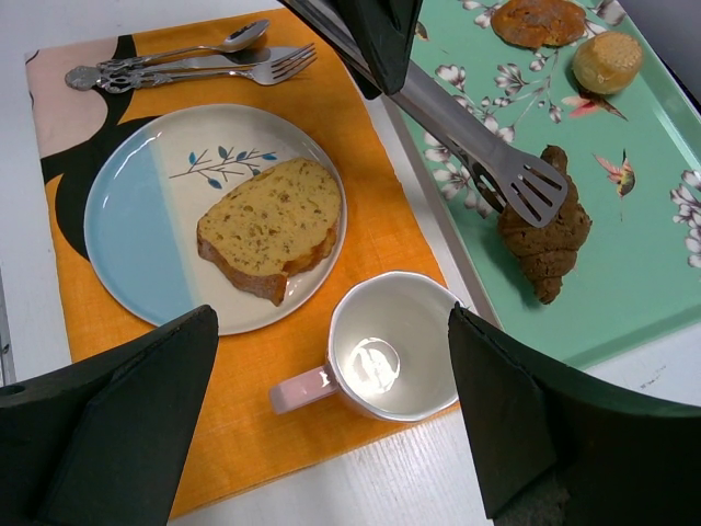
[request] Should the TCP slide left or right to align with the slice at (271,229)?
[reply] Left
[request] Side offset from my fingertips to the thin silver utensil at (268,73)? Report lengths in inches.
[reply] 3.0 inches left
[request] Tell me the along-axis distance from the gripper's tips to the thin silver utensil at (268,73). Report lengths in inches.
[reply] 12.9 inches
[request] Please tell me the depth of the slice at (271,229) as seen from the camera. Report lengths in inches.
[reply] 13.0 inches
